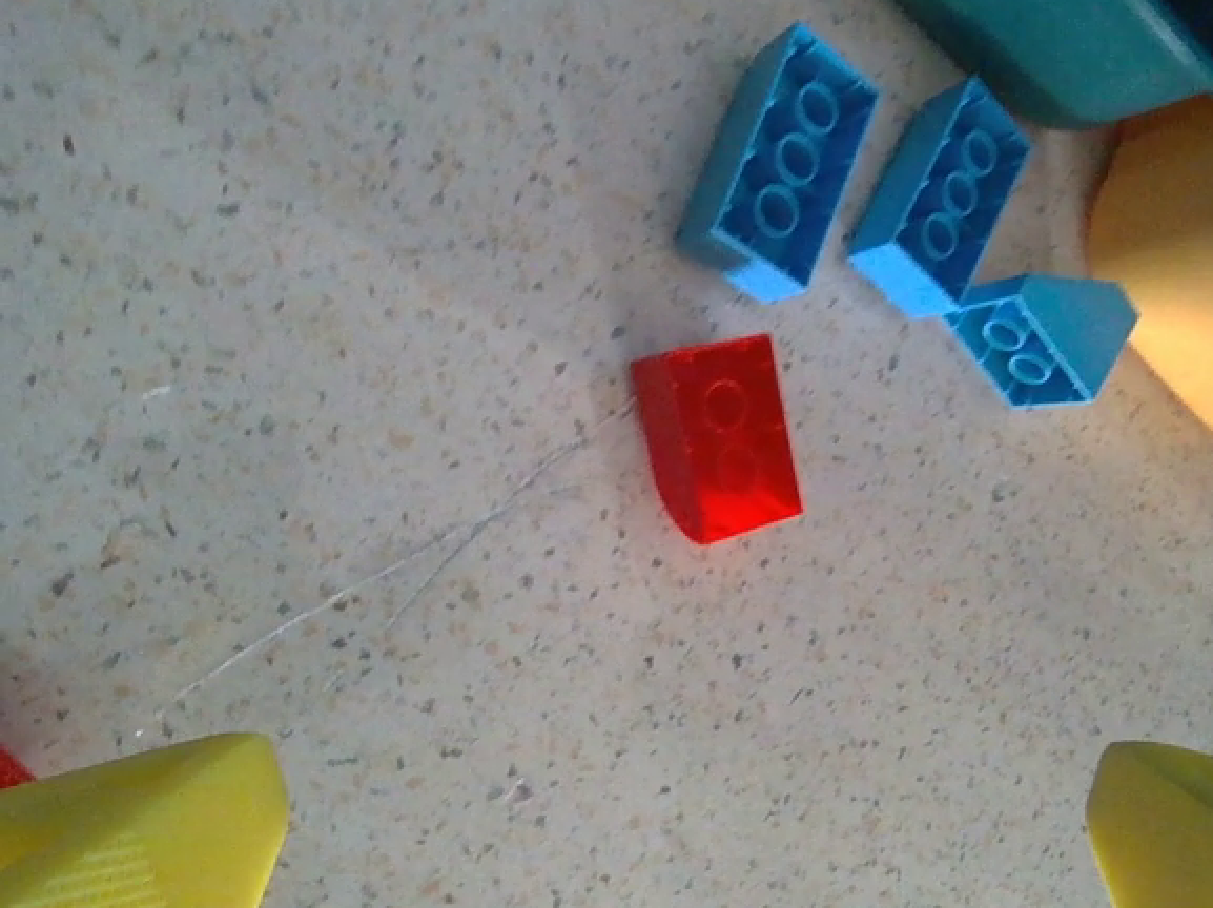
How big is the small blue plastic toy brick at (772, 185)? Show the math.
Real size ≈ 6.7 cm
Edge pixels: (732, 282), (829, 47)
Apparent size = √((829 − 732)² + (282 − 47)²) = 254 px
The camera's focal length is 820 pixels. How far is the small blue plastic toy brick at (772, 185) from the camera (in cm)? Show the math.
Distance from the camera = focal length × real size ÷ apparent size = 820 × 6.7 ÷ 254 = 21.6 cm
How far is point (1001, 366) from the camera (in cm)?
27.6
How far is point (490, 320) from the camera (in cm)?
19.7
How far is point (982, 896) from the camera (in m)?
0.28
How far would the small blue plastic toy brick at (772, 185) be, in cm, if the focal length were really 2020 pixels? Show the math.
Distance from the camera = focal length × real size ÷ apparent size = 2020 × 6.7 ÷ 254 = 53.3 cm
